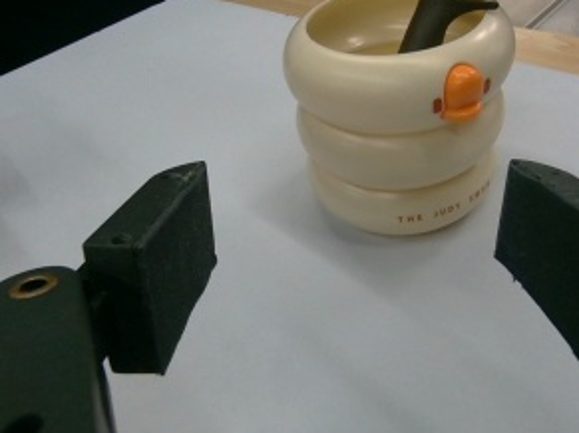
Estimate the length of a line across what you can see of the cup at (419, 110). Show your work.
True span ≈ 9.6 cm
Edges: (288, 89), (500, 123)
Span in the image = √((500 - 288)² + (123 - 89)²) = 215 px
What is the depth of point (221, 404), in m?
0.178
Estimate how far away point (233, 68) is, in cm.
39.2
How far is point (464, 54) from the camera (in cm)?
16.3
